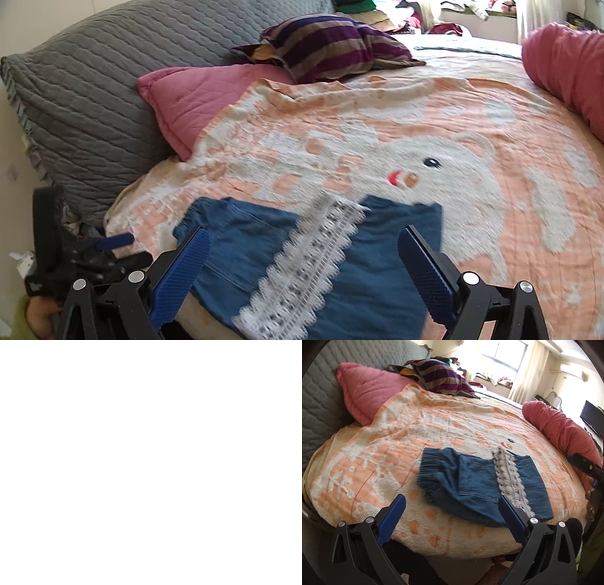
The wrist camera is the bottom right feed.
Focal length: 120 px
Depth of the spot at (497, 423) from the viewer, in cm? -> I'd estimate 56.1 cm.
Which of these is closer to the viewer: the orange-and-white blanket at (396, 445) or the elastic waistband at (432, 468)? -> Looks like the elastic waistband.
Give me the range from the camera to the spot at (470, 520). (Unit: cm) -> It's roughly 16.5 cm from the lens.
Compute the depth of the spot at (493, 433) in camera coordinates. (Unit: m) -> Around 0.466 m.
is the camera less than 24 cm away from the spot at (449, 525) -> Yes.
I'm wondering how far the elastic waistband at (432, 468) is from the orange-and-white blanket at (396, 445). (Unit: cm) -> Around 14.7 cm.
